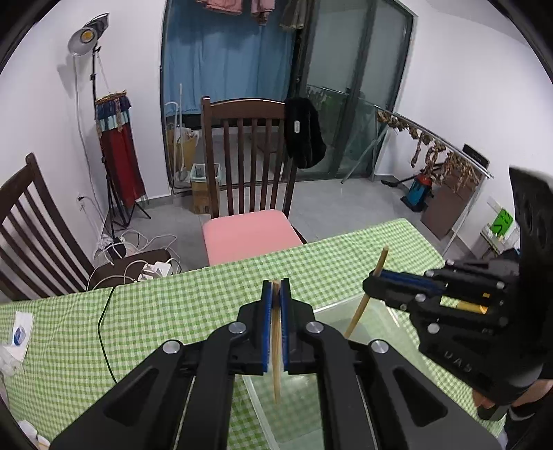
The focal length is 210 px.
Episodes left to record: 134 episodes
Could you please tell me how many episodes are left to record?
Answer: 134 episodes
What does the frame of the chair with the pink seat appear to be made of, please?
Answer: Dark wood
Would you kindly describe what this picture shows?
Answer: Black robotic grippers reach over a table with a green checked cloth and a pale tray or board, with wooden chairs, a tripod stand and a glass door in the background.
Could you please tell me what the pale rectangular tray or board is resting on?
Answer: The green checked tablecloth
What is the distance between the camera and point [110, 247]?
Answer: 106.3 centimetres
How far would I have to move to get from the checked tablecloth seen at [155, 312] to point [357, 285] in a straight line?
Answer: 38.9 centimetres
